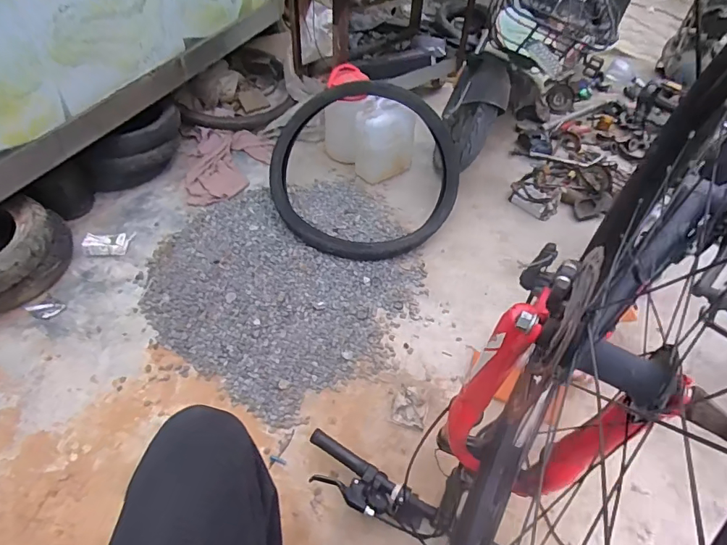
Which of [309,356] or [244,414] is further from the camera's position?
[309,356]

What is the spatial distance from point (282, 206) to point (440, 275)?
0.505 metres

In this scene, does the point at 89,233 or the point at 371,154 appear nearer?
the point at 89,233

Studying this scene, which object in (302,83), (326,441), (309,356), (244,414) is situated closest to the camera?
(326,441)

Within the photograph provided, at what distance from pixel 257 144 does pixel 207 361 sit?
875 mm

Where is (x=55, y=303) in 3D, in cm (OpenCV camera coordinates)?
(-77.3, 7.7, 115.1)

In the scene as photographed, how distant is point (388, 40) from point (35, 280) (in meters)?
1.583

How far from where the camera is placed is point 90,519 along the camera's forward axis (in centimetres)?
85.1

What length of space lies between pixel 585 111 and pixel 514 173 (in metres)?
0.640

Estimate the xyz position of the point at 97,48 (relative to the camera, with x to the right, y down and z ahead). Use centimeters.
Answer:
(-67.6, -57.0, 116.5)

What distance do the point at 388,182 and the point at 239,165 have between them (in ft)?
1.694

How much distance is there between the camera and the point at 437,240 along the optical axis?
4.494ft

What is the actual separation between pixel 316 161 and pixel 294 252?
44.3cm

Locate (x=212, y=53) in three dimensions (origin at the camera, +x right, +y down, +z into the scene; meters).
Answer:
(-0.518, -0.751, 1.573)

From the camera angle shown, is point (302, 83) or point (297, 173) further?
point (302, 83)

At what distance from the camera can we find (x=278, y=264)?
50.28 inches

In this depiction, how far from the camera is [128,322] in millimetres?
1147

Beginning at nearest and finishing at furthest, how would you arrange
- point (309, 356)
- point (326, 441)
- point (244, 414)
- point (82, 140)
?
1. point (326, 441)
2. point (244, 414)
3. point (309, 356)
4. point (82, 140)

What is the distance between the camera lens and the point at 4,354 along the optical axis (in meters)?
1.047

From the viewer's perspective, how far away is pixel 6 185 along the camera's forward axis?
3.539 ft

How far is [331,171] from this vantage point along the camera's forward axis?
1.606 m

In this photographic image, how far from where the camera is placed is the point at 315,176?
1.584 metres

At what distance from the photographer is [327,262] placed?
1.292 m
